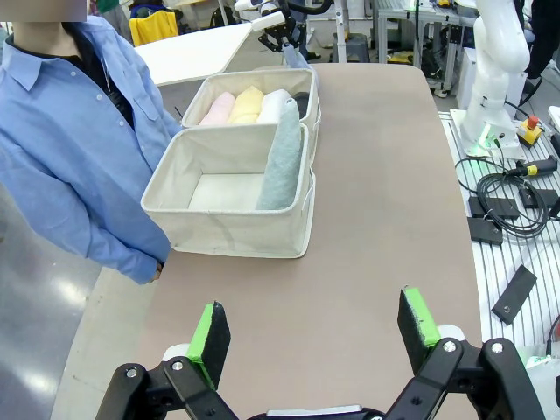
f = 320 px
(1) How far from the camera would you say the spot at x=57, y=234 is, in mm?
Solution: About 573 mm.
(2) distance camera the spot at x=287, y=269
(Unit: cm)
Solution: 56.1 cm, roughly.
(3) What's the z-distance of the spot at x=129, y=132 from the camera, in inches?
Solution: I'd say 25.0 in.
